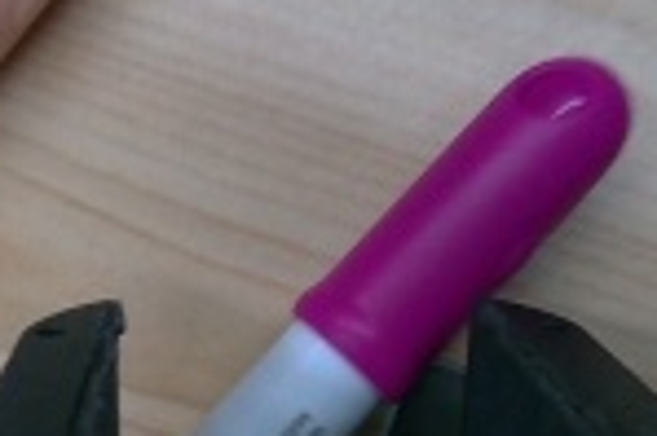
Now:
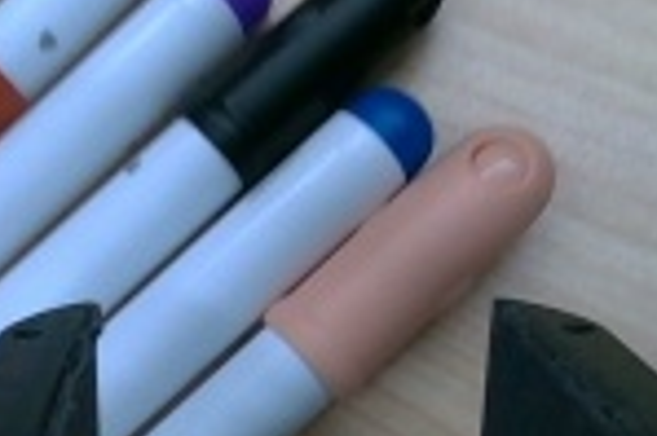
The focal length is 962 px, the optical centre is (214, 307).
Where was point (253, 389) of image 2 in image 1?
out of view
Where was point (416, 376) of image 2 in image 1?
[19, 103]
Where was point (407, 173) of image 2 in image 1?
out of view
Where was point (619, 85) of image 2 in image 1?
out of view
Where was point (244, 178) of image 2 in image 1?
out of view
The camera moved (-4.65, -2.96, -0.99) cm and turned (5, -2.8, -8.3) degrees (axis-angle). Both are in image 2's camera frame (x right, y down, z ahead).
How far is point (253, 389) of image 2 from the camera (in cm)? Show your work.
Same point in image 1: out of view, so can't triangulate
Depth ≈ 13.6 cm
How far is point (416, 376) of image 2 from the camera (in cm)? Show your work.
Same point in image 1: (19, 103)
Lens distortion: small
With the camera's turn undone = (19, 103) rotated by (-5, 2.8, 8.3) degrees = (95, 168)
Disparity in x = 95 - 416 = -321 px
Pixels from centre = 95 - 214 = -119 px
Depth = (focal length × move right - pixels from centre × move ahead) / disparity = (962 × (-4.65) - (-119) × (-0.99)) / (-321) = (-4473.3 - 117.81) / (-321) = -4591.11 / (-321) = 14.3 cm
